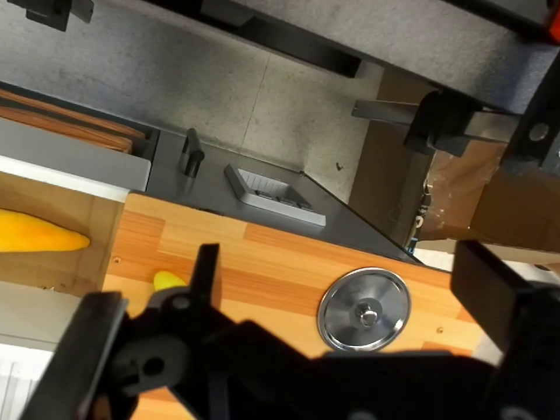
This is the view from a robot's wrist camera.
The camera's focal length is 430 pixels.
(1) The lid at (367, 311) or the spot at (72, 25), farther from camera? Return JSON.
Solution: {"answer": "spot at (72, 25)"}
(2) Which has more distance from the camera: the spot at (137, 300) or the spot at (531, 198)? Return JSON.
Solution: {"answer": "spot at (531, 198)"}
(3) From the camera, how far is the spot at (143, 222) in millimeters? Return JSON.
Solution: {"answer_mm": 361}
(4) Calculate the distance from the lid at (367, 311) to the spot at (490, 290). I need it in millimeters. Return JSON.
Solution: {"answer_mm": 306}
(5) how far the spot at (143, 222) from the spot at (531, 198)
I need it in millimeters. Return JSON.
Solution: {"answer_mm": 913}
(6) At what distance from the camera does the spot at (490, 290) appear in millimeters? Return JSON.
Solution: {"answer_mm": 138}
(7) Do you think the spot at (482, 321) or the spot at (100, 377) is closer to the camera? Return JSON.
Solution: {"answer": "spot at (100, 377)"}
